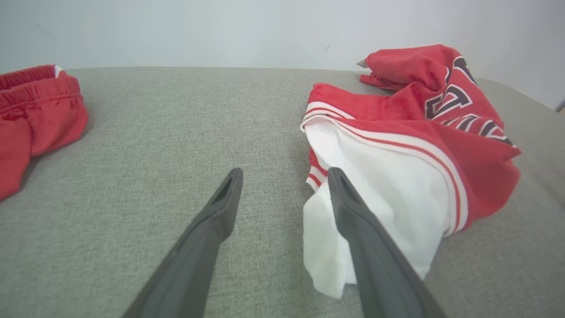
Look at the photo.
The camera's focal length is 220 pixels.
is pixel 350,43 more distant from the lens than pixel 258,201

Yes

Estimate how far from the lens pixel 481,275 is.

Pixel 481,275 appears at a camera distance of 14.6 centimeters.

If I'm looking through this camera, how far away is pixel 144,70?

Pixel 144,70 is at a depth of 30.3 centimeters.

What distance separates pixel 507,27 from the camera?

The estimated depth of pixel 507,27 from the camera is 57.9 centimeters.

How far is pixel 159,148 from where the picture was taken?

The depth of pixel 159,148 is 18.5 centimeters.

